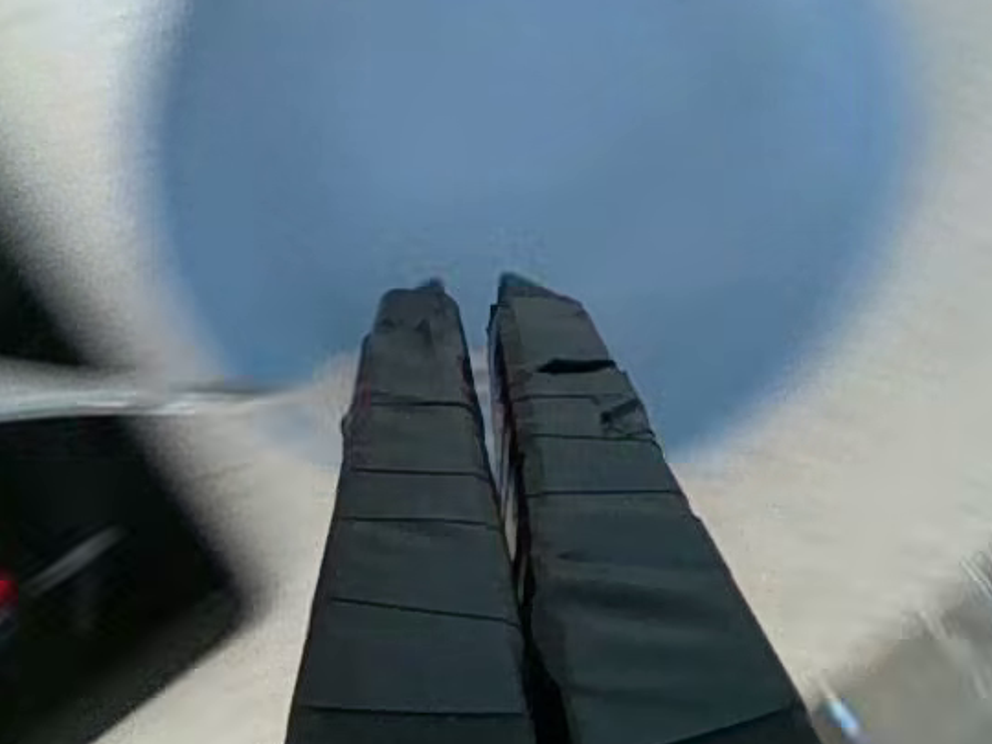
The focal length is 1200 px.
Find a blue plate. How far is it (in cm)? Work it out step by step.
Location: (529, 54)
Opposite edges: (173, 39), (905, 153)
Apparent span = √((905 - 173)² + (153 - 39)²) = 741 px
Physical span ≈ 20.3 cm
Depth = focal length · physical span / apparent span = 1200 · 20.3 / 741 = 32.9 cm
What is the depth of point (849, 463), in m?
0.306
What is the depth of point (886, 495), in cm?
30.3
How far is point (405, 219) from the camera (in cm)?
34.3
